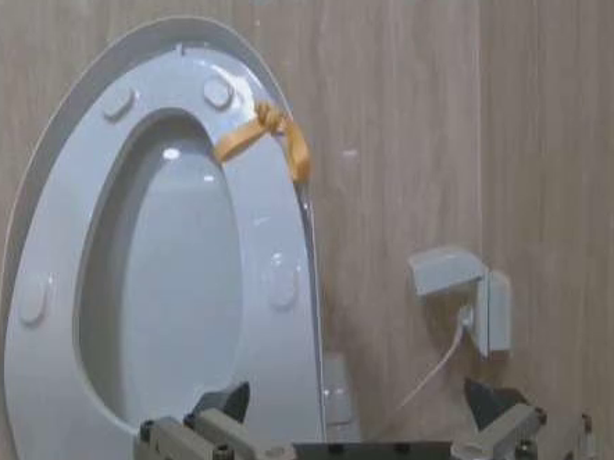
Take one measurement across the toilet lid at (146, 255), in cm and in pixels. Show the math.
Actual size ≈ 35.3 cm
Endpoints: (5, 267), (311, 242)
Size in the image = √((311 − 5)² + (267 − 242)²) = 307 px
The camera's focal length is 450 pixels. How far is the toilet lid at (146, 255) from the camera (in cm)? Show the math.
Depth = focal length × actual size ÷ size in the image = 450 × 35.3 ÷ 307 = 51.7 cm
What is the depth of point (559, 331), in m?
0.52
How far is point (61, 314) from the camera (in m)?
0.50
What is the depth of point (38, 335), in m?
0.49
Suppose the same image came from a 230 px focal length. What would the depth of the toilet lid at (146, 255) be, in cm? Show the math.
Depth = focal length × actual size ÷ size in the image = 230 × 35.3 ÷ 307 = 26.4 cm
